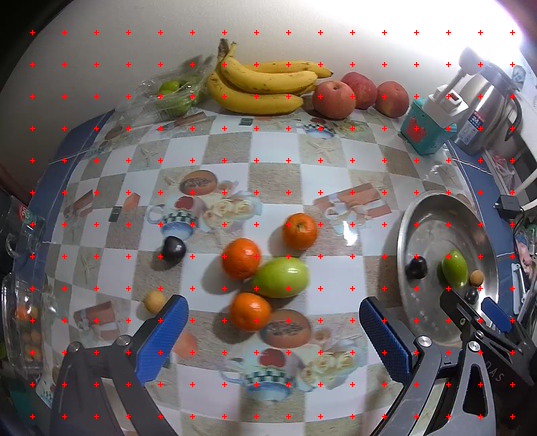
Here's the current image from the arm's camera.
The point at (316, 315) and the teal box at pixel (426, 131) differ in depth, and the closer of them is the point at (316, 315).
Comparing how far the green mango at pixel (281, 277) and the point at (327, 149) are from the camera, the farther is the point at (327, 149).
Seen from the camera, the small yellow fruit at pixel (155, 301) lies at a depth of 17.4 cm.
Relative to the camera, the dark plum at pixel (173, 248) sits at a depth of 19.6 cm.
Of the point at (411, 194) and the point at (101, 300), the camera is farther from the point at (411, 194).
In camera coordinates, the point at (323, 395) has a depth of 16.0 cm.
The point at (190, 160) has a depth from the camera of 26.1 cm.
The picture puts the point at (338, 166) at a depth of 25.9 cm.
